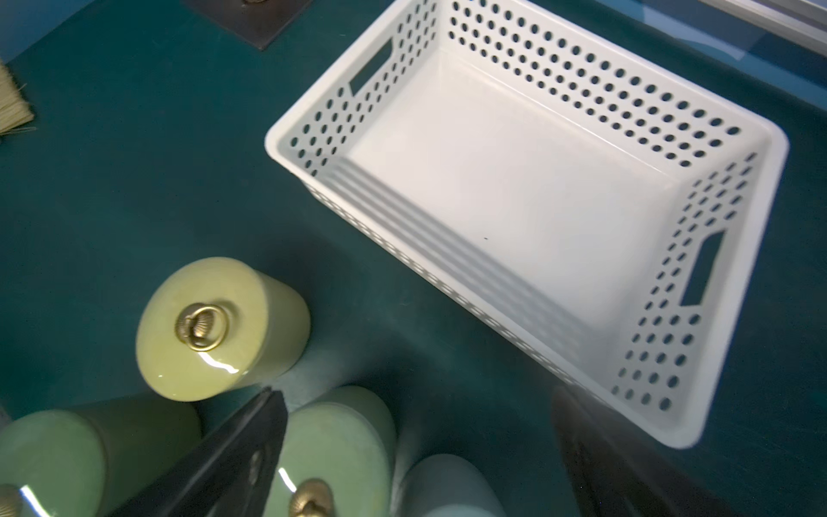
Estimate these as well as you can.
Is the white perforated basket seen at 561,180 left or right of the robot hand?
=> right
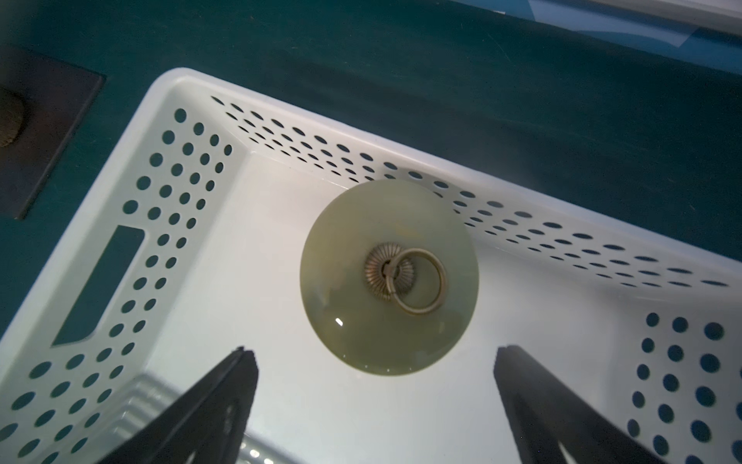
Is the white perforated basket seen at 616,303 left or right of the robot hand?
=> right
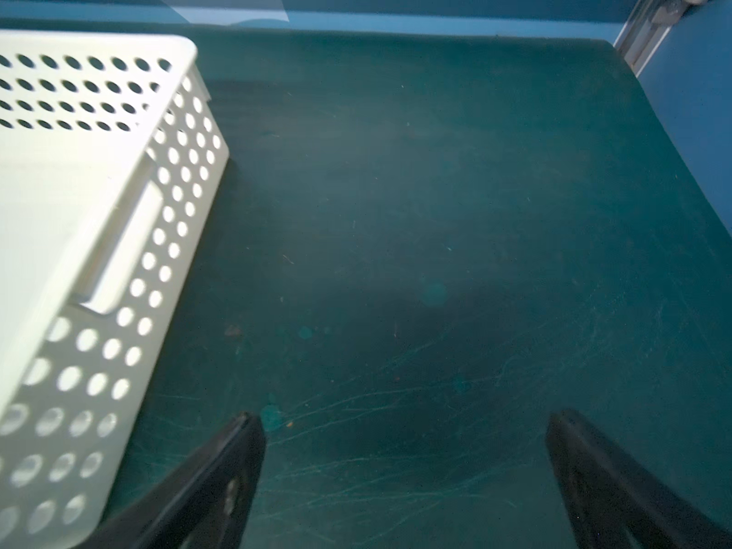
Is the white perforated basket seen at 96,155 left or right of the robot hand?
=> left
